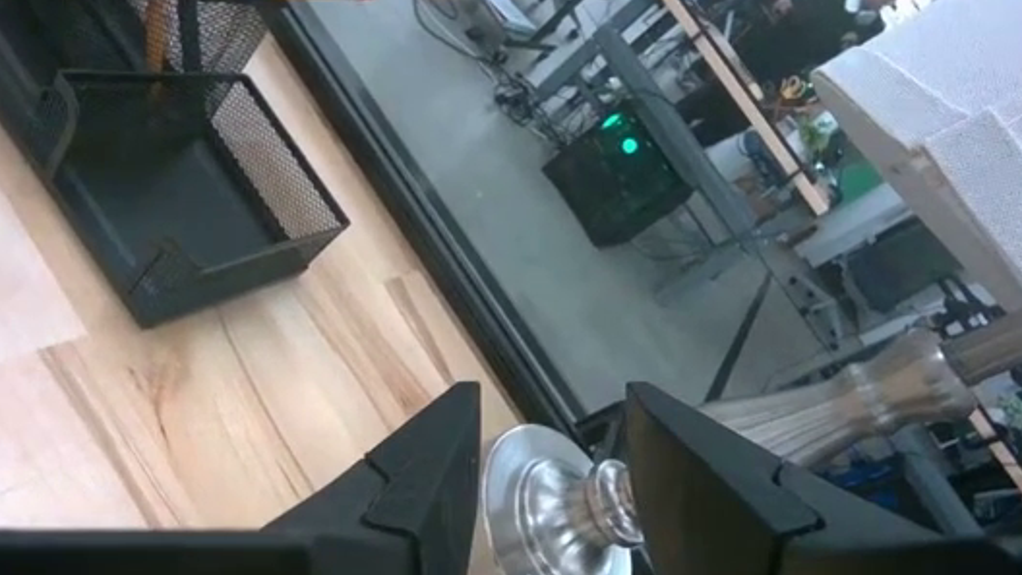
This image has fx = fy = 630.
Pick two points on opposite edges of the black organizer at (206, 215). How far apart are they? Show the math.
Physical span ~ 12.7 cm
Edges: (29, 158), (254, 3)
Apparent span = sqrt((254 - 29)**2 + (158 - 3)**2) = 273 px
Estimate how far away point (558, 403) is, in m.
0.449
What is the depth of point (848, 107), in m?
0.202
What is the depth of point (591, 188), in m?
2.759
